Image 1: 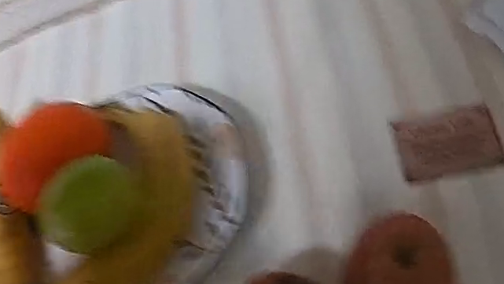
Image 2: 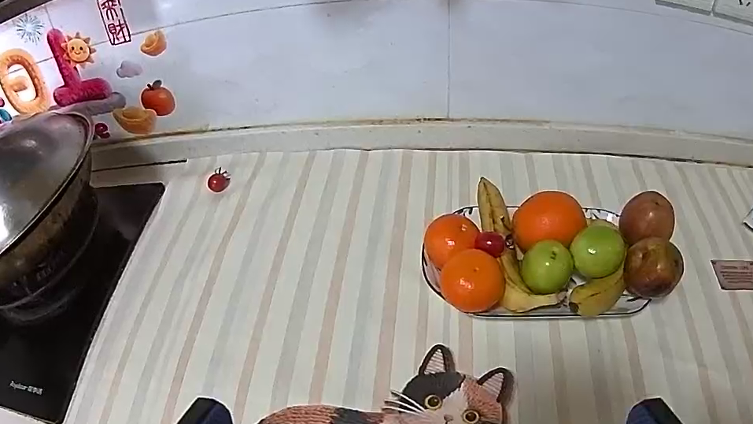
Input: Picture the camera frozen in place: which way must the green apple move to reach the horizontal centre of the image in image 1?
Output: right
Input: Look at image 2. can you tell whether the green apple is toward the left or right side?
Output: right
